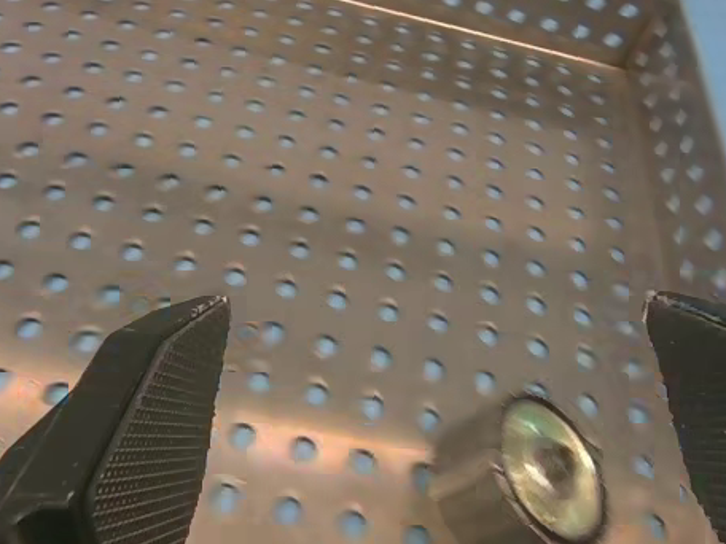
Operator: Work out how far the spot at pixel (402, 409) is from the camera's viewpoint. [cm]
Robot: Approx. 18.8 centimeters
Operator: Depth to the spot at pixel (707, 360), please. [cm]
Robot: Approx. 8.6 centimeters
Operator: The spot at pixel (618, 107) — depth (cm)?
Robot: Approx. 29.2 centimeters
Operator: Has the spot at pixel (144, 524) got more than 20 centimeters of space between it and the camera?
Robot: Nope
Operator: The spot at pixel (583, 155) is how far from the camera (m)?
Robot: Approx. 0.269 meters
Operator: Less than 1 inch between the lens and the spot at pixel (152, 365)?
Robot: Nope
